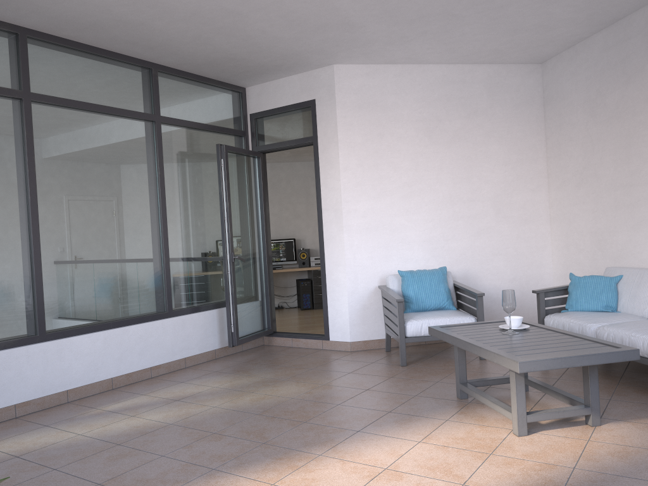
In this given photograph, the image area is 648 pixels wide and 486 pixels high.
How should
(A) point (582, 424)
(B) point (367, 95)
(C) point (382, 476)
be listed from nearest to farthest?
(C) point (382, 476)
(A) point (582, 424)
(B) point (367, 95)

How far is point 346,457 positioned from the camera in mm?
2976

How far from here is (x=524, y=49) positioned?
551 cm

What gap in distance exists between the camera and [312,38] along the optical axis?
4881 mm

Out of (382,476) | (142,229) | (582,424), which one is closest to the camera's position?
(382,476)

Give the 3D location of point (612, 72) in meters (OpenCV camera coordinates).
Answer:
(2.57, -1.52, 5.00)

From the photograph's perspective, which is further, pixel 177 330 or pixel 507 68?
pixel 507 68

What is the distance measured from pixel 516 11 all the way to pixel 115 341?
4.29m

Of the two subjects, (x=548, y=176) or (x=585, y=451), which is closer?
(x=585, y=451)

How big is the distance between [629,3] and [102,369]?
17.1 feet

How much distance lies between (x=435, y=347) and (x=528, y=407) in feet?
6.75

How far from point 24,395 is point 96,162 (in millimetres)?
1927

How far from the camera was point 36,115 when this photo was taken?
4338 mm

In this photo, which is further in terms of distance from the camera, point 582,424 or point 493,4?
point 493,4

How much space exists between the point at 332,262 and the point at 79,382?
257 cm

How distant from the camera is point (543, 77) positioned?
19.8 ft

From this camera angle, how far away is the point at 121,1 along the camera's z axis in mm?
3923

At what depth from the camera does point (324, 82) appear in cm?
571

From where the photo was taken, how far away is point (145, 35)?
4.58 meters

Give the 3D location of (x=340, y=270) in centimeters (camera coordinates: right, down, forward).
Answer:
(16, 28, 570)

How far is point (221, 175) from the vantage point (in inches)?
219

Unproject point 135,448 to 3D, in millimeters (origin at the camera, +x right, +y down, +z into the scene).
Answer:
(-1109, 1206, 3295)

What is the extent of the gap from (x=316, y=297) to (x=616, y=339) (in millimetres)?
6345
